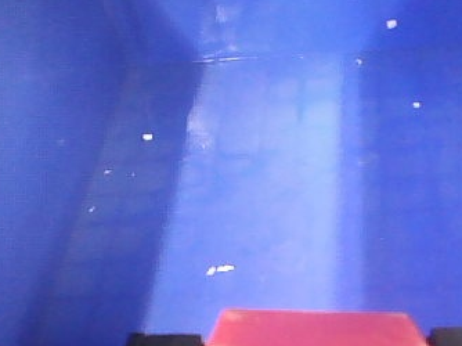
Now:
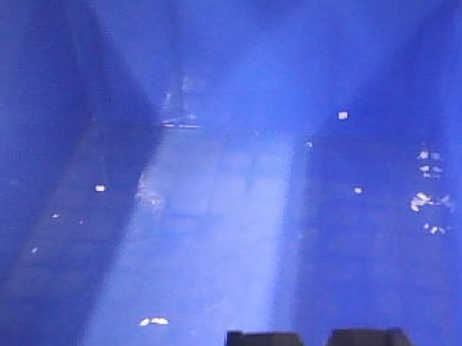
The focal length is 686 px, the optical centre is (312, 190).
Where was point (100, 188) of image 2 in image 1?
[147, 137]
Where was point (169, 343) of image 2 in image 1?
[239, 291]
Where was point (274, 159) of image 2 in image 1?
[324, 83]
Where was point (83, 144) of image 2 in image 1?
[125, 93]
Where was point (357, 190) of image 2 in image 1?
[416, 104]
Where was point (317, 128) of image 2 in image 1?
[365, 42]
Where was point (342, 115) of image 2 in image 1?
[391, 24]
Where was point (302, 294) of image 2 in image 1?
[369, 224]
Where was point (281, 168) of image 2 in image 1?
[332, 91]
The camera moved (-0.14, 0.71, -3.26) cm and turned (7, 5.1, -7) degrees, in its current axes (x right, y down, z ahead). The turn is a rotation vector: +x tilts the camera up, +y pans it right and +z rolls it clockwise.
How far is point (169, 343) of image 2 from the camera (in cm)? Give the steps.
Same point in image 1: (239, 291)
Lens distortion: small
With the camera's turn undone = (239, 291) rotated by (-7, -5.1, 7) degrees = (156, 367)
Shift in y = 367 - 343 = 24 px
Pixels from centre = 367 - 190 = 177 px
Depth = (focal length × move down - pixels from centre × move ahead) / shift = (686 × 0.71 - 177 × (-3.26)) / 24 = (487.06 - (-577.02)) / 24 = 1064.08 / 24 = 44.3 cm
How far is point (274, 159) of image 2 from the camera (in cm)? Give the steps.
Same point in image 1: (324, 83)
Lens distortion: small
With the camera's turn undone = (324, 83) rotated by (-7, -5.1, 7) degrees = (271, 166)
Shift in y = 166 - 159 = 7 px, too small to triangulate
Estimated depth ≈ 59.3 cm
